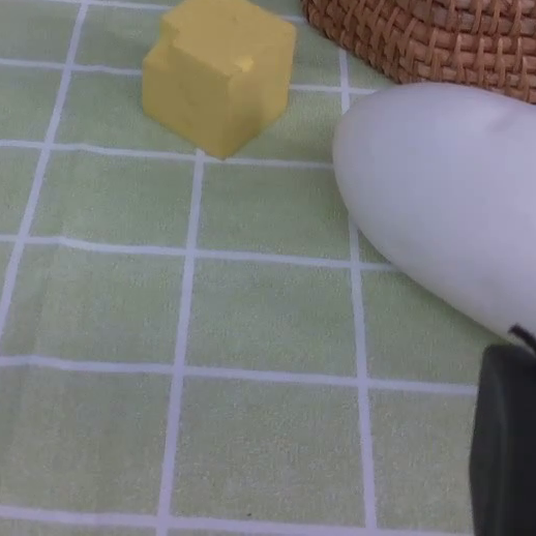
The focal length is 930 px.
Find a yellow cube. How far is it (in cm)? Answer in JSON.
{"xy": [219, 58], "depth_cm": 26.8}
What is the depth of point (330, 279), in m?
0.259
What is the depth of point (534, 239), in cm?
21.4
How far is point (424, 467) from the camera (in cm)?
22.2
